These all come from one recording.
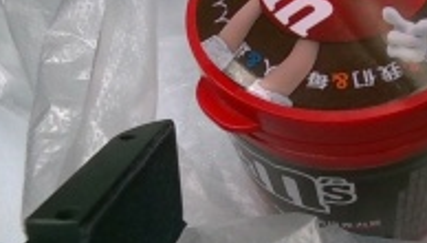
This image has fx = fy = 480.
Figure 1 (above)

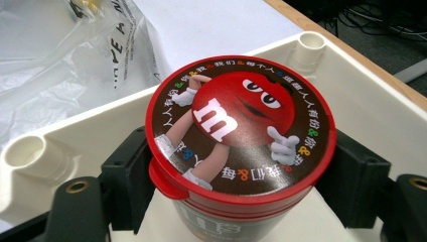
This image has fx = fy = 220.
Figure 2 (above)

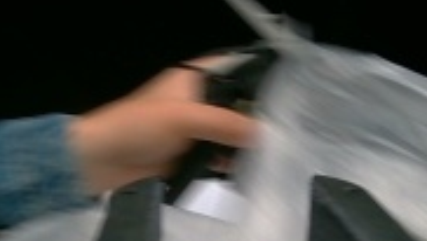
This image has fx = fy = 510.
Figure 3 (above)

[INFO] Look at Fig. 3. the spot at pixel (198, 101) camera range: 34.5 cm
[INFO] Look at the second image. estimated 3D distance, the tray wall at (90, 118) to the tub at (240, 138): 8.3 cm
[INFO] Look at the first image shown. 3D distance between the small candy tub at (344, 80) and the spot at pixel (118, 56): 13.3 cm
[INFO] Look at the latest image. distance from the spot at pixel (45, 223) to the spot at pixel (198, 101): 13.7 cm
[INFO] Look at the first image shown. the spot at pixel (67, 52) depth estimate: 21.1 cm
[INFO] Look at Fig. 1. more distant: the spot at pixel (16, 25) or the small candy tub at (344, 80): the spot at pixel (16, 25)
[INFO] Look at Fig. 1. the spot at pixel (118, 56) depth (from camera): 20.3 cm
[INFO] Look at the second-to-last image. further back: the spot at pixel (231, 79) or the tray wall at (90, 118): the tray wall at (90, 118)
